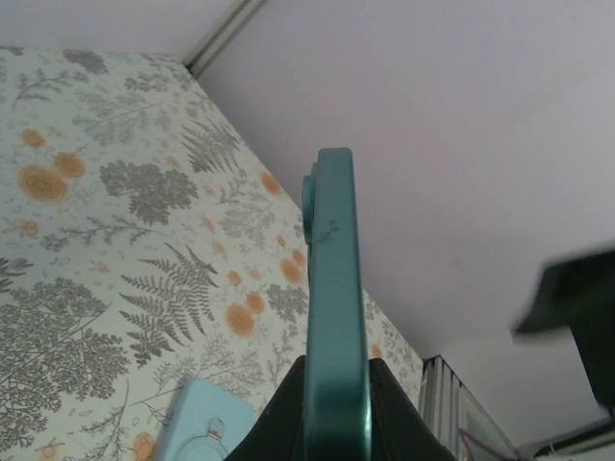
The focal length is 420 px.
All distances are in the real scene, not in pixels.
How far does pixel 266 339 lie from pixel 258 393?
0.070 meters

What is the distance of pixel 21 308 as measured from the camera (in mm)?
326

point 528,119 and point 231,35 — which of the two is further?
point 231,35

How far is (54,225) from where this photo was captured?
1.257ft

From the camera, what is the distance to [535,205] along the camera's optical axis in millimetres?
673

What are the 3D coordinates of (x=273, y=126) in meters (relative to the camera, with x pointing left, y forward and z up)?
(0.061, 0.766, 0.191)

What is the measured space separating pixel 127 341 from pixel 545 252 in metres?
0.658

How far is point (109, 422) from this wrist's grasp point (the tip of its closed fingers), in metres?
0.301

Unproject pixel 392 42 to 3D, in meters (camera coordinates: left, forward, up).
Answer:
(-0.137, 0.656, 0.301)

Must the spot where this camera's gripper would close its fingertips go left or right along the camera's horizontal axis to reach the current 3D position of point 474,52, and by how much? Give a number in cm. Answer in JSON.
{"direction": "right", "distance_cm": 25.1}

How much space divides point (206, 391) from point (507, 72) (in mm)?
608

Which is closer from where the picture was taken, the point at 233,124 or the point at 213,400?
the point at 213,400

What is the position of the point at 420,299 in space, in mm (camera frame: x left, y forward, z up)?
(-220, 797, -134)

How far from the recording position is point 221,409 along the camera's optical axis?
38.8 centimetres

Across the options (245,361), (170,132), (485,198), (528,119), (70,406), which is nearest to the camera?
(70,406)

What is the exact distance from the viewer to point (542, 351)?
0.760 m

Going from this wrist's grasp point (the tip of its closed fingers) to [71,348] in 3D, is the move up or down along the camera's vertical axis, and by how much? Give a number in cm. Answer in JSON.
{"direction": "down", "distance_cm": 5.8}

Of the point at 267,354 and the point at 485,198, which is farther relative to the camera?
the point at 485,198

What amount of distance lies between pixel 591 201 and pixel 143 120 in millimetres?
689

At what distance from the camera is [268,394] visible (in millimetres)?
455

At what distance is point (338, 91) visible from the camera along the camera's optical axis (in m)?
0.709

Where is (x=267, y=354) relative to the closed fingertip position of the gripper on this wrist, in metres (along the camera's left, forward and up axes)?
(0.054, 0.391, -0.110)

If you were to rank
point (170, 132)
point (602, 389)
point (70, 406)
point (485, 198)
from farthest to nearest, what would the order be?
point (485, 198) > point (170, 132) > point (70, 406) > point (602, 389)

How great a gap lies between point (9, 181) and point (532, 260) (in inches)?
29.19

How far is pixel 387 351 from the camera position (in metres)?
0.695

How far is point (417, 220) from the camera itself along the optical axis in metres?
0.744

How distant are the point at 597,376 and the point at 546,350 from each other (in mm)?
680
